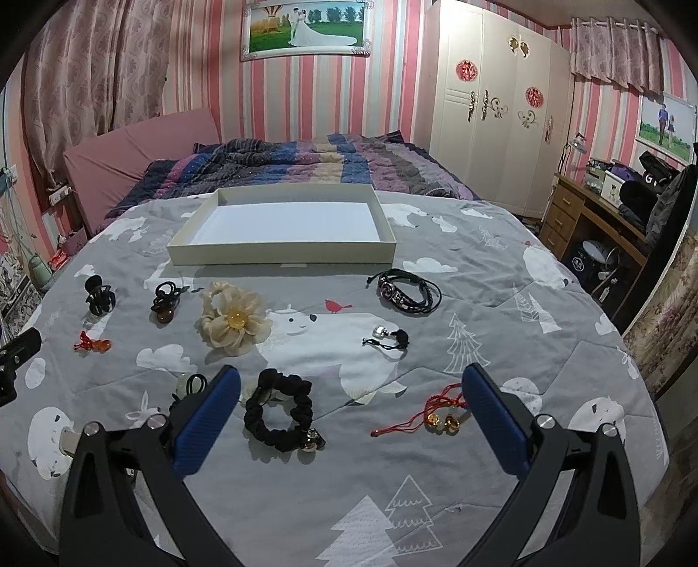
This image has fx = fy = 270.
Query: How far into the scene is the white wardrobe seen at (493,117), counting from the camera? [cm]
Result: Approximately 184.8 cm.
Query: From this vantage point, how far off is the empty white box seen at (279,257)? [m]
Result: Approximately 0.351 m.
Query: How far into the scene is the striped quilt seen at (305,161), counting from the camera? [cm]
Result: Approximately 156.6 cm.
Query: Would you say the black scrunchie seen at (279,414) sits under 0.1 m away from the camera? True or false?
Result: False.
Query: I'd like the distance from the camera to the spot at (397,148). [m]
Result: Approximately 2.125 m.
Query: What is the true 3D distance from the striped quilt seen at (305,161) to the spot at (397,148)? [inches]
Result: Approximately 39.1 in.
